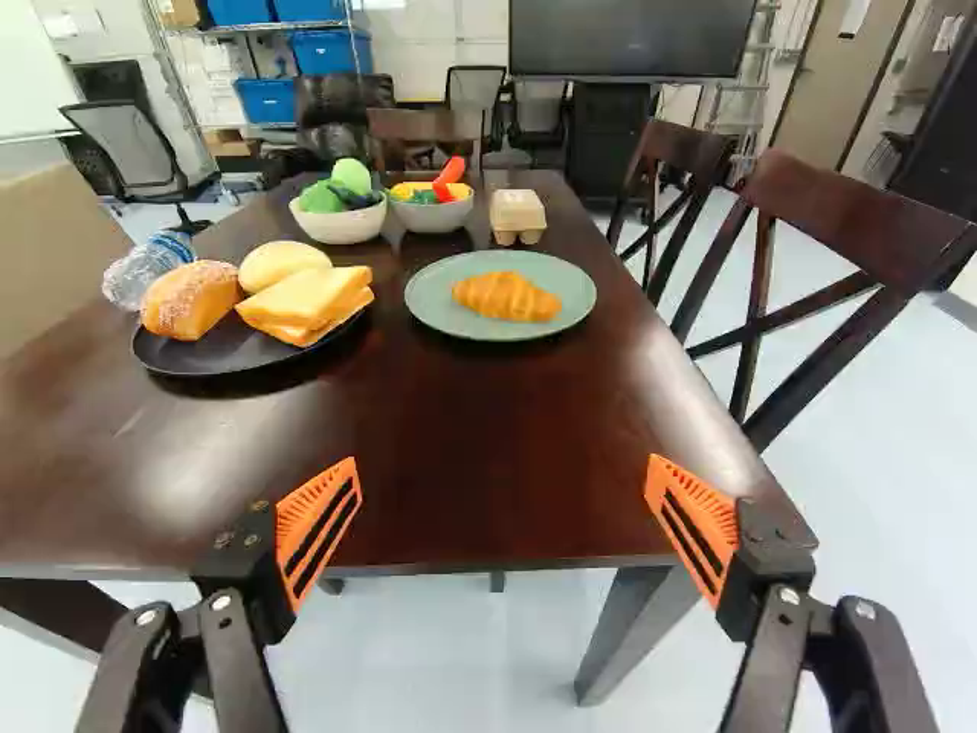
Input: Would you mind estimating how wide the croissant at (507, 293) is (cm)? Reply in plain English.
Output: The span of the croissant at (507, 293) from edge to edge is 6.0 cm.
Input: What size is the croissant at (507, 293) along its longest edge (cm)? Reply in plain English.
Output: The longest visible dimension of the croissant at (507, 293) is 13.3 cm.
Input: When you look at this photo, can you tell me which of the two, the pale bun at (280, 266) or the speckled roll at (190, 300), is positioned farther away from the camera that took it? Reply in plain English.
Output: Of the pale bun at (280, 266) and the speckled roll at (190, 300), the one with the larger depth is the pale bun.
Input: How much distance separates the camera from the black plate at (231, 358) (cm)? Reply in plain English.
Output: In camera coordinates, the black plate at (231, 358) has a depth of 39.2 cm.
